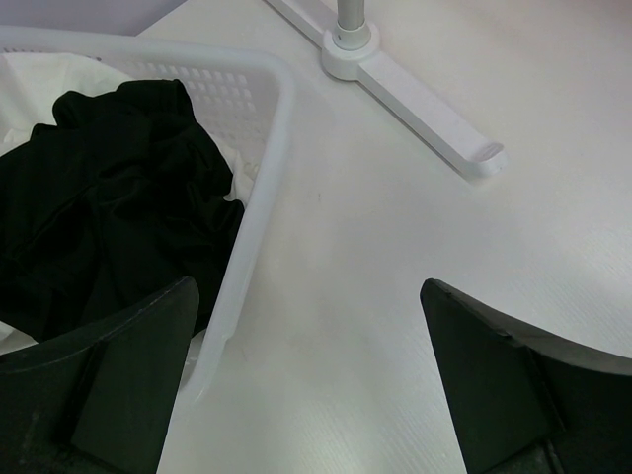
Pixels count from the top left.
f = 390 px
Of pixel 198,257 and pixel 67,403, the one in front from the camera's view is pixel 67,403.
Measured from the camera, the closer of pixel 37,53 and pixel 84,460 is pixel 84,460.
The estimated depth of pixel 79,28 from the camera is 41.6 cm.
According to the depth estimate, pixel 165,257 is 24.1 cm from the camera.
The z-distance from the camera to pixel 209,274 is 25.8 cm.
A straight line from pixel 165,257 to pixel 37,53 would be 23.3 cm long.
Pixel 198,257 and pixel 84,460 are 18.8 cm apart.
